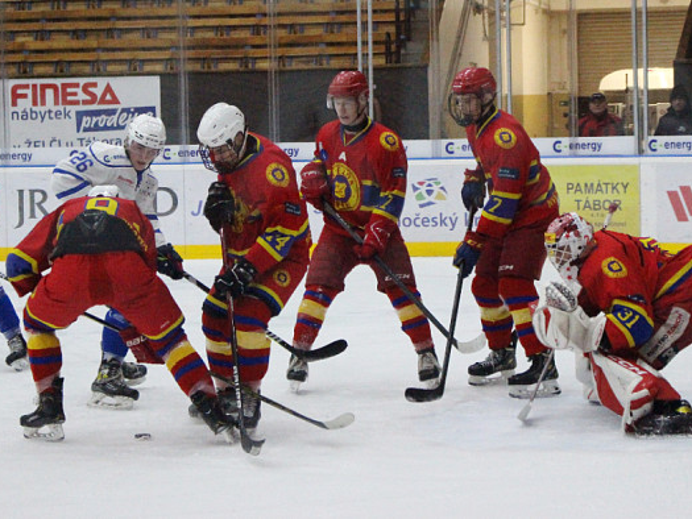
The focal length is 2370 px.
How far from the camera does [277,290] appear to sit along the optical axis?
7476mm

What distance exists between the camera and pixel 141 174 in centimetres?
870

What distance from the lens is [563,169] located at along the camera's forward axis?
16.3m

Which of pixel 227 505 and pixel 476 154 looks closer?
pixel 227 505

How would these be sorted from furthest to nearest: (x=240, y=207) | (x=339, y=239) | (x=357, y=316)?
(x=357, y=316)
(x=339, y=239)
(x=240, y=207)

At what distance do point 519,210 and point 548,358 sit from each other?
1.04 metres

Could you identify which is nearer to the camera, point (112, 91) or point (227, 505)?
point (227, 505)

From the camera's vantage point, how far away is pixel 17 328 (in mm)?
10028

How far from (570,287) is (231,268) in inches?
41.3

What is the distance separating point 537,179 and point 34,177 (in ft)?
29.4

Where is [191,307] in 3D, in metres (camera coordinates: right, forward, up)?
(-0.85, 13.06, -0.27)

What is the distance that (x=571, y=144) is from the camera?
17.3 meters

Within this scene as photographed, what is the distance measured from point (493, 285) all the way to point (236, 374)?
190cm

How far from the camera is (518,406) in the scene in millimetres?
8134

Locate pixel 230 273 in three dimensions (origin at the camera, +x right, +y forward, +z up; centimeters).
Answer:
(-35, 713, -4)

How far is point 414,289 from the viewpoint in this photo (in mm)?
8907

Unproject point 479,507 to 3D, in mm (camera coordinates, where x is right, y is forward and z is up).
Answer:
(324, 5762, -604)

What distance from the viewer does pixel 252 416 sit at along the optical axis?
723 centimetres

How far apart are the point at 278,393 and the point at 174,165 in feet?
27.1

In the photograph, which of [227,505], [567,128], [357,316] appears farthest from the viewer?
[567,128]

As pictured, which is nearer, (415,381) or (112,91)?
(415,381)

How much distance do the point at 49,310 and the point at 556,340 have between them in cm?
151

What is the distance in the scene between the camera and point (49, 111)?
61.0 feet
